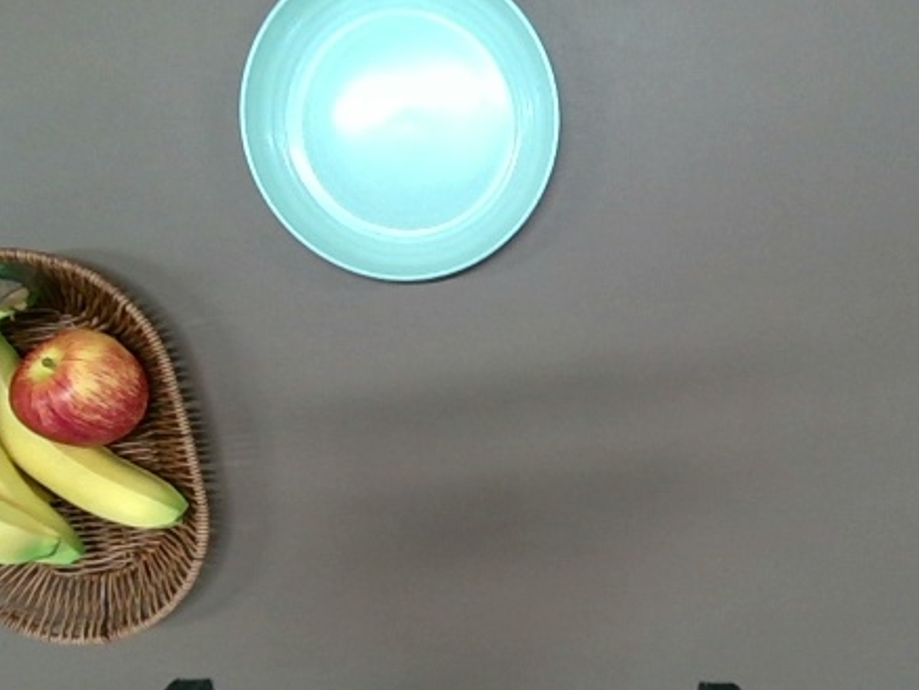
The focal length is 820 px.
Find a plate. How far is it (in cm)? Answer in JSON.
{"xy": [397, 110], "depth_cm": 52.0}
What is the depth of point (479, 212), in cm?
53.1
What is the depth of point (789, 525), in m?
0.591
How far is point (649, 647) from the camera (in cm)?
61.3
